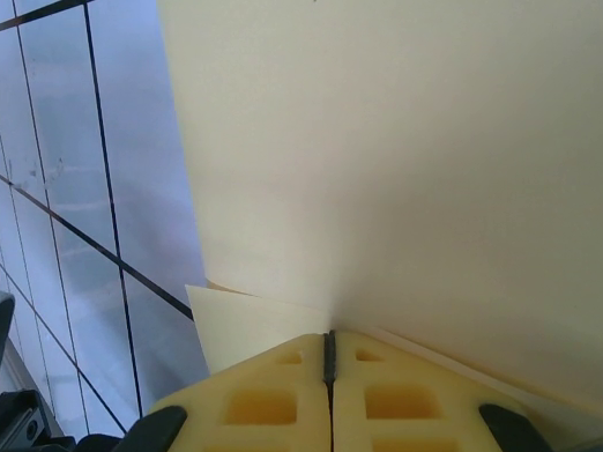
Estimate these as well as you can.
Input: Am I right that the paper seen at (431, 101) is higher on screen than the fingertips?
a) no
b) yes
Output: b)
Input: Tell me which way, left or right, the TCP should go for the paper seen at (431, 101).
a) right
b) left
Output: a)
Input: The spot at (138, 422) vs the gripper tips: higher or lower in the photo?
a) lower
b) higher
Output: a)
